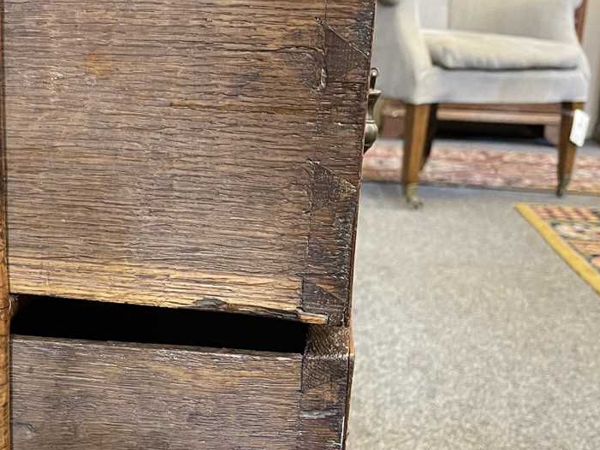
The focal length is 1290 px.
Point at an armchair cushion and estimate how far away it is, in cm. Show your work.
Location: (498, 50)
Opposite edges: (425, 44), (580, 57)
Span in the image = √((580 - 425)² + (57 - 44)²) = 156 px
True span ≈ 43.2 cm
Depth = focal length · true span / span in the image = 1290 · 43.2 / 156 = 357.2 cm
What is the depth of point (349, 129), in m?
1.500
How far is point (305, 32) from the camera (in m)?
1.490
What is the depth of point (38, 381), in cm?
154.9
